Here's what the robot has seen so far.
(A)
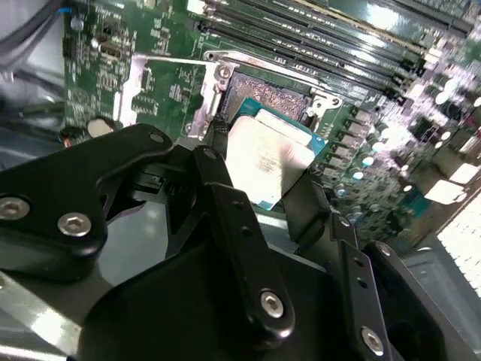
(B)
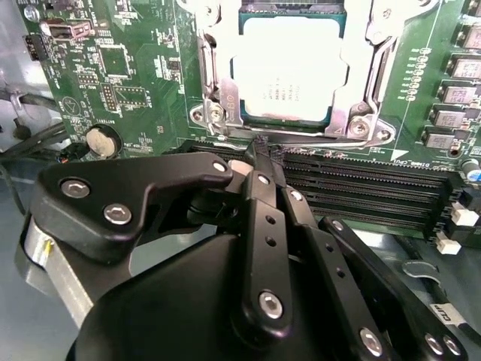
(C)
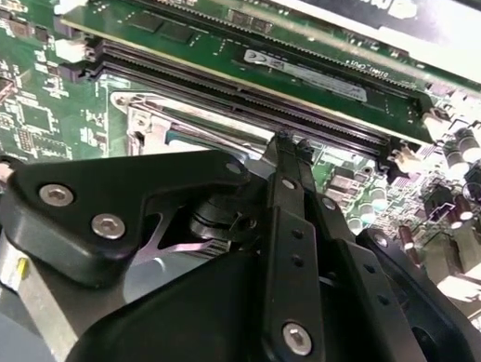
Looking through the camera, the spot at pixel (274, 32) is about 143 millimetres away.
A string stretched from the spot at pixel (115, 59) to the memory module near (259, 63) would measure 69 millimetres.
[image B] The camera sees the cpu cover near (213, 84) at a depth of 143 millimetres.
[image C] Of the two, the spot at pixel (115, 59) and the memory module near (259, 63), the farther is the spot at pixel (115, 59).
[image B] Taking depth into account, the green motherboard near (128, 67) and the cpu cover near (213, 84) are 50 millimetres apart.
